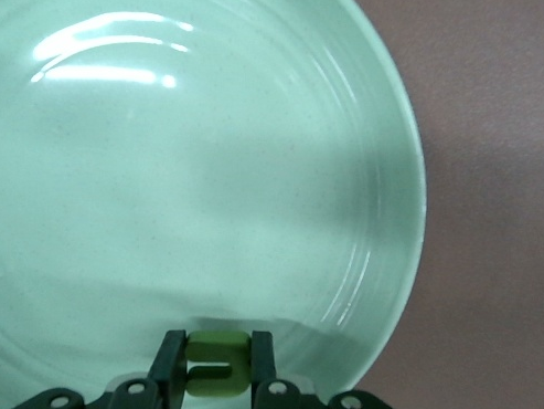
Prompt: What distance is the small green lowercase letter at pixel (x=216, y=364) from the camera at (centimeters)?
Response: I'd estimate 15.3 cm.

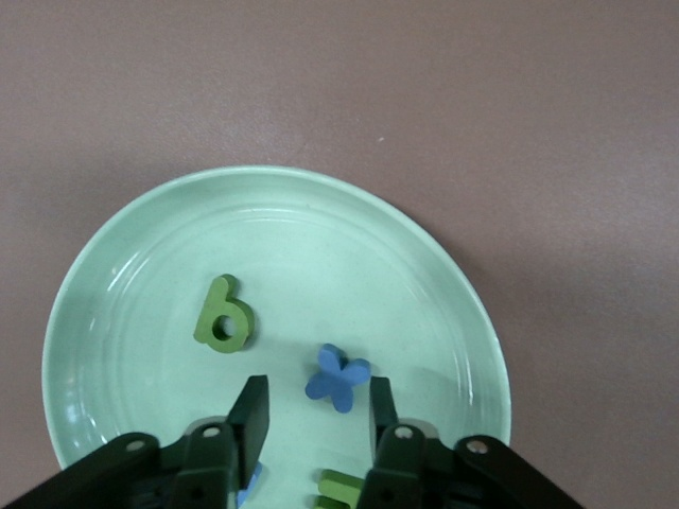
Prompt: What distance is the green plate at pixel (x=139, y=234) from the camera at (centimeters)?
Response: I'd estimate 17.8 cm.

